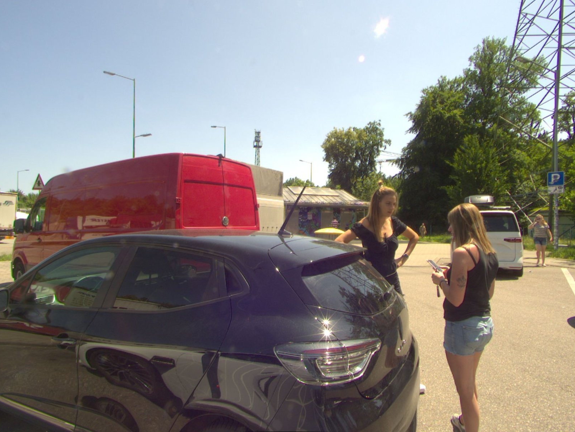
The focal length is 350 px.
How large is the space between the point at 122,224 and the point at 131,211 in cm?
32

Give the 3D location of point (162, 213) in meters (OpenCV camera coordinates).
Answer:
(-1.77, -0.03, 4.98)

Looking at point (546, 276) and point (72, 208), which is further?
point (546, 276)

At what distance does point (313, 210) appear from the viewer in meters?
29.8

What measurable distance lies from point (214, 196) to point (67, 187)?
3538 mm

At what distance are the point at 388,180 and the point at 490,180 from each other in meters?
36.1

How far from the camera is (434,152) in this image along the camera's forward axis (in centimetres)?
5306

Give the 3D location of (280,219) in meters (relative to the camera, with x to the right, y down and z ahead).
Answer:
(-0.19, 0.10, 9.47)

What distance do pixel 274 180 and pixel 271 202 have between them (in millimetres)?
592

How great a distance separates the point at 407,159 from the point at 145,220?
2080 inches

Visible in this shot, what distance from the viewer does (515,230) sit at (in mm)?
9665

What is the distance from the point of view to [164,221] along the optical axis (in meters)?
4.94

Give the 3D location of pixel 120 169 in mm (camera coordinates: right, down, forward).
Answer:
(-2744, -728, 5779)

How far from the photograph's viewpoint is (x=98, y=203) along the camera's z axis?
19.8 feet

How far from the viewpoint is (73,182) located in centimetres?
676

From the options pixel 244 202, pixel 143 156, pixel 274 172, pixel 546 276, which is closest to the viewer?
pixel 143 156

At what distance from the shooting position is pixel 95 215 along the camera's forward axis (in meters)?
6.10

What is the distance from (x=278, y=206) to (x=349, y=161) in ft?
190

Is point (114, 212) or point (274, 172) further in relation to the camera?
point (274, 172)

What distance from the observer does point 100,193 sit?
605 centimetres

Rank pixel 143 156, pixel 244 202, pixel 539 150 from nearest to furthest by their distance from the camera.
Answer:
1. pixel 143 156
2. pixel 244 202
3. pixel 539 150

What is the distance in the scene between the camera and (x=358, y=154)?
63578 mm

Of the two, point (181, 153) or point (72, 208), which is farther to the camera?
point (72, 208)
